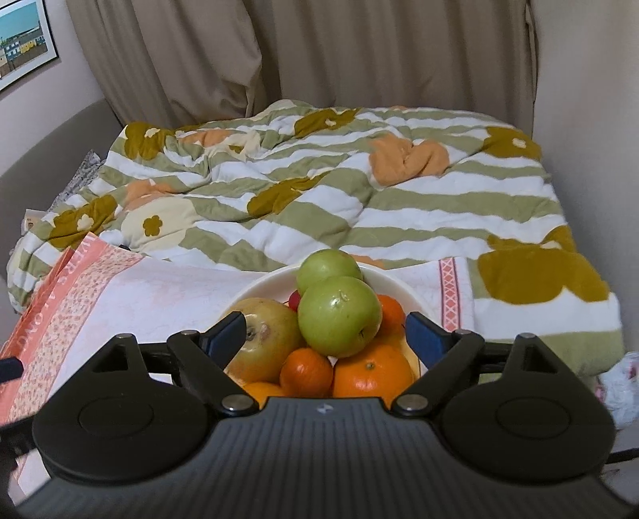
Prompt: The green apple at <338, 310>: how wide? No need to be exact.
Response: 5 centimeters

